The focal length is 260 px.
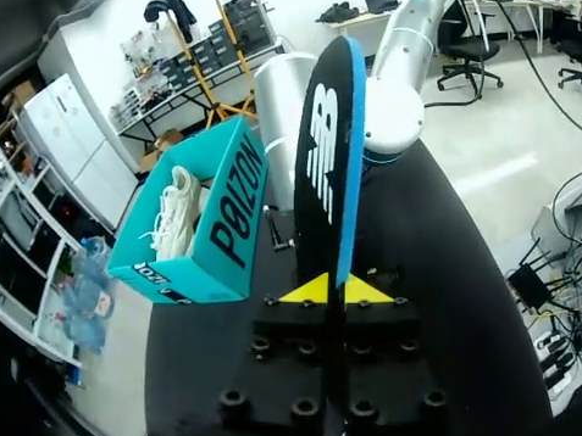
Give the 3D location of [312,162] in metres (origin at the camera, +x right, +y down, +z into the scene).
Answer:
(0.012, -0.031, 0.142)

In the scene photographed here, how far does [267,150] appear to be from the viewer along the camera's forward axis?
286 mm

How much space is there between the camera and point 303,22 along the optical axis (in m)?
2.222

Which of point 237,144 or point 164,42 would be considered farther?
point 164,42

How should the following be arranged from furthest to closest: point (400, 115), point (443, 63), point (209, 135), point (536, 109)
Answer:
point (443, 63)
point (536, 109)
point (209, 135)
point (400, 115)

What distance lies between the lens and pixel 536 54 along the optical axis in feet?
5.058

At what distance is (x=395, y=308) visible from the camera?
7.9 centimetres

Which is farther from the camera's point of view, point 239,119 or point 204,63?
point 204,63

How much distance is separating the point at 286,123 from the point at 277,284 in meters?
0.288

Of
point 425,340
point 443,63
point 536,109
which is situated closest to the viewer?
point 425,340

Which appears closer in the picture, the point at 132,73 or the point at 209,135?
the point at 209,135

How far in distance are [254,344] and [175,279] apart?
1.264 ft

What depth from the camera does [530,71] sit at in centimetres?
146.0

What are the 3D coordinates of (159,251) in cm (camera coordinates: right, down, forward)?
(-30.7, 8.5, 53.8)

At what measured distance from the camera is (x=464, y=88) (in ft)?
5.549

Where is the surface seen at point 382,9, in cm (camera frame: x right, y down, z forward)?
(86.6, -214.9, 187.4)

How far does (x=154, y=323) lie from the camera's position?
0.506 metres

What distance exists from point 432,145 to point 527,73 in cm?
173.0

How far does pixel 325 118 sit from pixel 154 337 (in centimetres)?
59.2

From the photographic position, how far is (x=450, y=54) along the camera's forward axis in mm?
1496

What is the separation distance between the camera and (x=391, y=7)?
1.832m

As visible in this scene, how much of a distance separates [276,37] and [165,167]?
2269 mm

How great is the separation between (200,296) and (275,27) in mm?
2881
